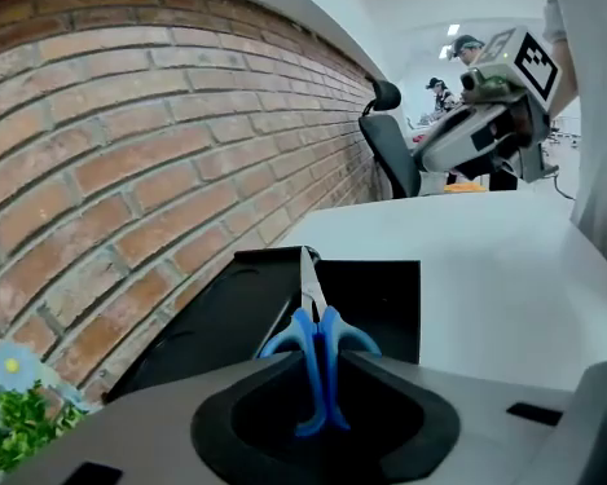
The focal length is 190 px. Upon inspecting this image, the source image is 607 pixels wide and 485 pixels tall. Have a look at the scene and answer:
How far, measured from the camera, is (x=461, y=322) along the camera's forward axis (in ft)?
0.516

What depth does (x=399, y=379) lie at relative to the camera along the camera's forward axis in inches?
2.32

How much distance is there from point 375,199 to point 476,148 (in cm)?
122.1

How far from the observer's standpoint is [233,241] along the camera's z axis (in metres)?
0.382

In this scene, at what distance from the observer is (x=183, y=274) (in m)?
0.294

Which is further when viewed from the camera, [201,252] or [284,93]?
[284,93]

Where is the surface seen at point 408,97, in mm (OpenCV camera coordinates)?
(1979, -2892, 3065)

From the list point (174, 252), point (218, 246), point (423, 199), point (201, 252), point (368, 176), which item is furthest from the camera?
point (368, 176)

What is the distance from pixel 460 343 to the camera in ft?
0.462

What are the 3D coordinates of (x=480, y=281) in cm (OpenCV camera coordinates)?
(22.0, 4.6, 18.6)

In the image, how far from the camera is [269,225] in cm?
46.8

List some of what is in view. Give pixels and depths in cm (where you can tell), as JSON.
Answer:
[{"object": "black container", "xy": [372, 298], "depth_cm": 21.4}, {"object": "scissors", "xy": [316, 340]}]

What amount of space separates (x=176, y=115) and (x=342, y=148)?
73.5cm

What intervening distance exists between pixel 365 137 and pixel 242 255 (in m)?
0.790

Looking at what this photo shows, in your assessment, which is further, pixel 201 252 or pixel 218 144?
pixel 218 144

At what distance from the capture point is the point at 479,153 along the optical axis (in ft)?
0.456

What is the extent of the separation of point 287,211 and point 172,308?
355 millimetres

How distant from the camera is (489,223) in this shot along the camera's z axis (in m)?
0.262
